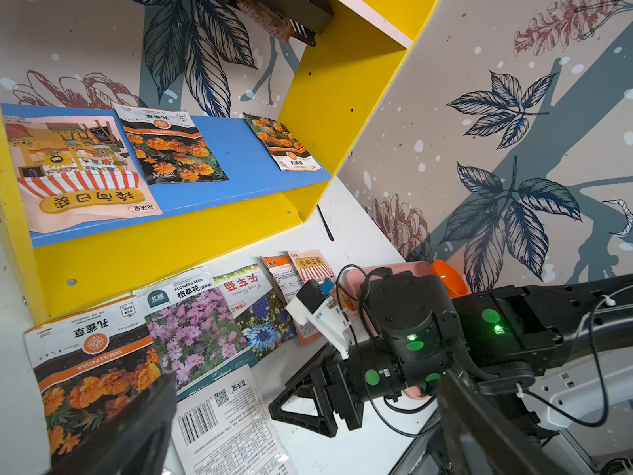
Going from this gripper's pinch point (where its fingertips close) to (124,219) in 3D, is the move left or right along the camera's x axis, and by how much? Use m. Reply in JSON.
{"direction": "left", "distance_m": 0.200}

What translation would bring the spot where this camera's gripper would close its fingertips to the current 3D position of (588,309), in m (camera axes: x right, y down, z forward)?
(0.250, 0.012, 0.156)

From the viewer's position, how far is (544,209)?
636 mm

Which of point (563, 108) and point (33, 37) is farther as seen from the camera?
point (563, 108)

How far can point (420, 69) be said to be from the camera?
78.9cm

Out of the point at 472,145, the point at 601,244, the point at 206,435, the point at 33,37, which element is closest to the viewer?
the point at 206,435

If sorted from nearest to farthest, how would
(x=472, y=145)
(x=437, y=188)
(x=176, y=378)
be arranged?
(x=176, y=378) → (x=472, y=145) → (x=437, y=188)

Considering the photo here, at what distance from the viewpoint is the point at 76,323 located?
31.5 cm

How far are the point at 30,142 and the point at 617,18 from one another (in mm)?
967

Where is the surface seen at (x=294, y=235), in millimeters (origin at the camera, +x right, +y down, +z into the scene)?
(-54, -5, 629)

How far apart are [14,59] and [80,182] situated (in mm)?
354

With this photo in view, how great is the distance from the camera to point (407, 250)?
0.893 meters

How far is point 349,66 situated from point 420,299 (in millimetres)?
449

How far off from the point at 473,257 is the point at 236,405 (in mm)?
692

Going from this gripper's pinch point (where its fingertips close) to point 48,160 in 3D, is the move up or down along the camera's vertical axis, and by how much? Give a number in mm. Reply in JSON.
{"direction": "up", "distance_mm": 125}

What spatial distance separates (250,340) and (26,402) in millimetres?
241

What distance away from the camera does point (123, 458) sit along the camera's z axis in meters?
0.068

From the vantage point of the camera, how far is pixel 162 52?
20.57 inches

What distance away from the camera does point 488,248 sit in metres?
0.727

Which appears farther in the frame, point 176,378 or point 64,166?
point 176,378

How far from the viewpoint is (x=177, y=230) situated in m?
0.467

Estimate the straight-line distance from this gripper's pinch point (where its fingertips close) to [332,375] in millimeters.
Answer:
202

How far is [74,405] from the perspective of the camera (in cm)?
27.3

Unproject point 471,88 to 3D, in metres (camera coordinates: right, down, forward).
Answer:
(0.405, -0.366, 0.705)

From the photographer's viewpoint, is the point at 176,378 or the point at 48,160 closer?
the point at 48,160

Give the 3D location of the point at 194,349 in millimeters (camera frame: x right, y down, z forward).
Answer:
(-168, 143, 362)

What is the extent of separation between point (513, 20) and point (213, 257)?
0.834 meters
